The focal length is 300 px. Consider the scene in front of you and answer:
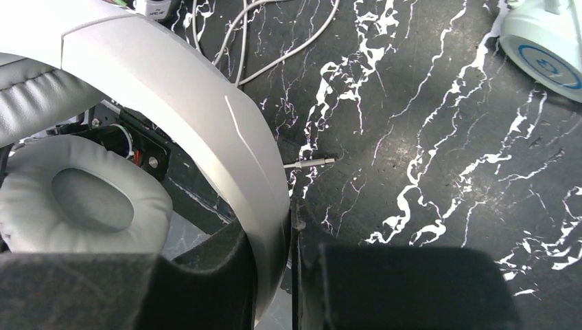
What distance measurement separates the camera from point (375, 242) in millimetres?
385

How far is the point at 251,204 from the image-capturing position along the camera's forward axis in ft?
0.308

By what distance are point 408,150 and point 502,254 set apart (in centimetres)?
15.3

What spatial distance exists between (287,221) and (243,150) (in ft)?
0.110

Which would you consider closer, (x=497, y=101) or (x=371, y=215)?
(x=497, y=101)

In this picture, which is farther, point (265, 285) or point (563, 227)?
point (563, 227)

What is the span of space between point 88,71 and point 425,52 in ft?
1.006

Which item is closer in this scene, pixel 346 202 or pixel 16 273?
pixel 16 273

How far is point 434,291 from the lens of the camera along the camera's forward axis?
3.1 cm

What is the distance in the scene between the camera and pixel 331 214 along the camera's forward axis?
40.1 cm

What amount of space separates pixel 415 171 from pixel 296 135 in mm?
151

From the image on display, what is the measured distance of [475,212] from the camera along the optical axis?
32.3cm

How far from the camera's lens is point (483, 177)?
12.20 inches

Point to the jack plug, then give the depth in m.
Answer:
(319, 163), 0.367 m

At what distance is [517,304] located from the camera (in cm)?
33.1

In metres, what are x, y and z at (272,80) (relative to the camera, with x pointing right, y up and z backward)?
(-0.024, 0.112, -0.381)

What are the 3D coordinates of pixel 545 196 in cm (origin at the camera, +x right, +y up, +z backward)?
(25.2, -2.8, -29.1)

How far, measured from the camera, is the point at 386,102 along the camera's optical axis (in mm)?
330
